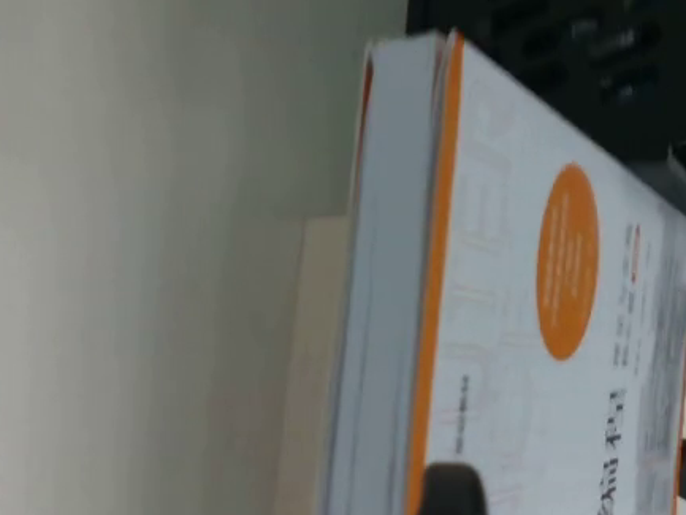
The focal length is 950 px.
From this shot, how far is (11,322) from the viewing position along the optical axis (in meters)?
0.206

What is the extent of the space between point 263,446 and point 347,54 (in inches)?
5.15

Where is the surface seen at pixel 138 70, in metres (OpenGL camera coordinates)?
(-0.050, 0.046, -0.241)

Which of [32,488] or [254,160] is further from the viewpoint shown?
[254,160]

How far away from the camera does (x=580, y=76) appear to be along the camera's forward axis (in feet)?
0.953

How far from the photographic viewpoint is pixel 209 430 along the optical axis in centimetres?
25.9

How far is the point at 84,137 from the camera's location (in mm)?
225

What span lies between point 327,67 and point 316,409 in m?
0.109

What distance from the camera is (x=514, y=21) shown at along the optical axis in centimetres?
30.7

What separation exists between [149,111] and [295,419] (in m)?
0.099

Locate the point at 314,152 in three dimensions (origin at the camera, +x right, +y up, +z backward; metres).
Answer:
(-0.009, 0.033, -0.301)

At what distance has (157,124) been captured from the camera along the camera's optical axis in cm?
24.6

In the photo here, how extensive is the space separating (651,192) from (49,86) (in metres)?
0.190

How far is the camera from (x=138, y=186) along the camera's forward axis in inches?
9.41

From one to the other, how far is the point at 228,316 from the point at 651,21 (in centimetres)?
15.0

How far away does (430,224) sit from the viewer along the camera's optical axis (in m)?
0.176

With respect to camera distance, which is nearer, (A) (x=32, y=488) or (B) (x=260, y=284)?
(A) (x=32, y=488)

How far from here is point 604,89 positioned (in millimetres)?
286

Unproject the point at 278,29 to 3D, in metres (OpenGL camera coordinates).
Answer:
(-0.019, 0.068, -0.288)

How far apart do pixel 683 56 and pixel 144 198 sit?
157 millimetres

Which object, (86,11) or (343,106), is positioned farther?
(343,106)
